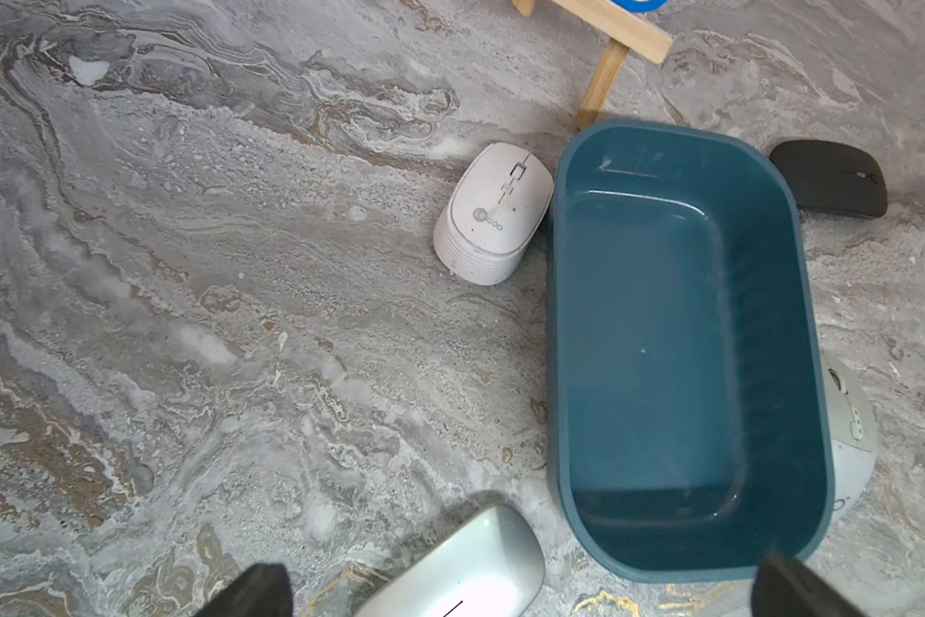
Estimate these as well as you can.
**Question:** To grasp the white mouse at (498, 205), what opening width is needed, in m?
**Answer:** Approximately 0.054m.

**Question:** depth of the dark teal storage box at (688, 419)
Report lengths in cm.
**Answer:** Approximately 32.9cm.

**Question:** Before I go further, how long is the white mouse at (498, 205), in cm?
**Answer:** Approximately 9.3cm.

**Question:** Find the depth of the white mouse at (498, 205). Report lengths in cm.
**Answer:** Approximately 30.5cm.

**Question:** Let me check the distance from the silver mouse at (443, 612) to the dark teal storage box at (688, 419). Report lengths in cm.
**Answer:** Approximately 18.4cm.

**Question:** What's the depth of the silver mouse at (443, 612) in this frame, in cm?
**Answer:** Approximately 25.7cm.

